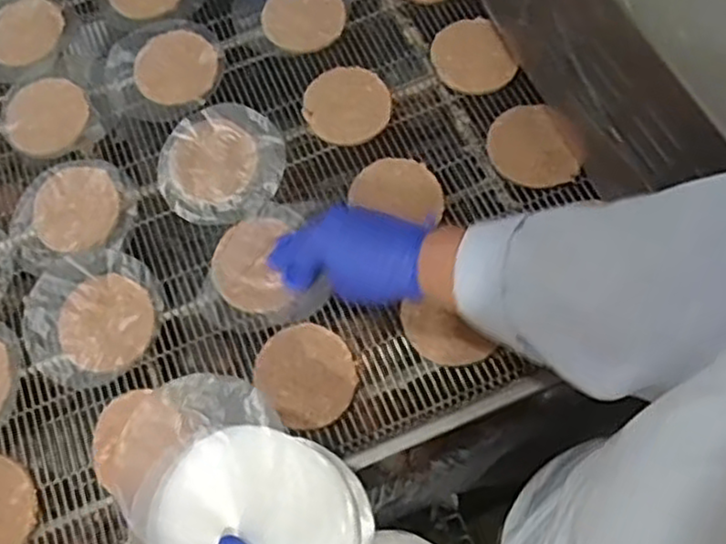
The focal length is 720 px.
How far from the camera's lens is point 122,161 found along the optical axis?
67.8 centimetres

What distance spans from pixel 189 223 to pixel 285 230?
0.092 m

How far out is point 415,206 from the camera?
0.650 m

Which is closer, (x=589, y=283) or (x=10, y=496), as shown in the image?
(x=589, y=283)

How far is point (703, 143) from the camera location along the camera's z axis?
0.465m

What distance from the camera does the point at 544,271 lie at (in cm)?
45.1

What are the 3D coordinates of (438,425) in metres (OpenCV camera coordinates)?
(0.059, 0.121, 0.571)

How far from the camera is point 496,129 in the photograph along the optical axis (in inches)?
25.78

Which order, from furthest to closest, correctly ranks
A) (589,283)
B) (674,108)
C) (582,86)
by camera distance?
(582,86) > (674,108) > (589,283)

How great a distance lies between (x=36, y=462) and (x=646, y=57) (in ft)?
1.811

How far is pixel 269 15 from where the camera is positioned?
2.402ft

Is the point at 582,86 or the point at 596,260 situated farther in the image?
the point at 582,86

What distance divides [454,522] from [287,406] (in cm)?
35.8

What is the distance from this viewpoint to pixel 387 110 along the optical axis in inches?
27.12

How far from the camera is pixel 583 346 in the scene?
0.436 m

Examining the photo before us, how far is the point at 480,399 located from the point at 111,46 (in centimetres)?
51.1

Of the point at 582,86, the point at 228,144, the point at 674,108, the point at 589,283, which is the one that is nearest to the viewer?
the point at 589,283

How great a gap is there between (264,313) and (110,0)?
40.4 centimetres

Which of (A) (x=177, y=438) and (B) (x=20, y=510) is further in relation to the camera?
(B) (x=20, y=510)

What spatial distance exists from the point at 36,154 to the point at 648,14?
553 millimetres

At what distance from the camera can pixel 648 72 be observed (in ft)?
1.577

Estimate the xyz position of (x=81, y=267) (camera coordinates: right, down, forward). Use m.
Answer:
(-0.251, -0.004, 0.629)

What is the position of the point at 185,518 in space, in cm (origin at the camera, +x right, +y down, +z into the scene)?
(-12.0, 16.6, 48.2)
